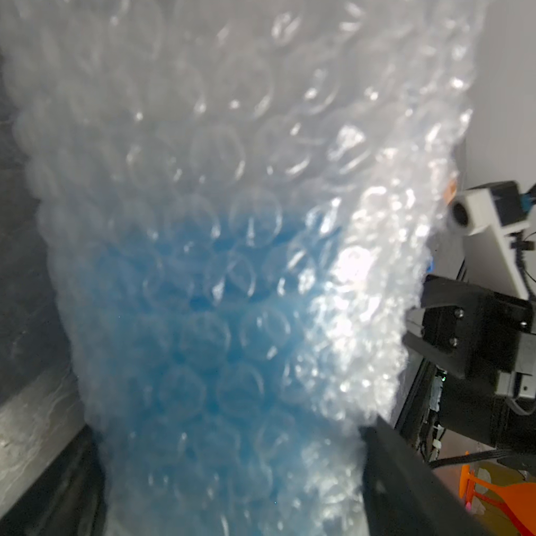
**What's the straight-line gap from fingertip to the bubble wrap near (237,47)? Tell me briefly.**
Distance from the claw tips to the bubble wrap near (237,47) is estimated at 9 centimeters.

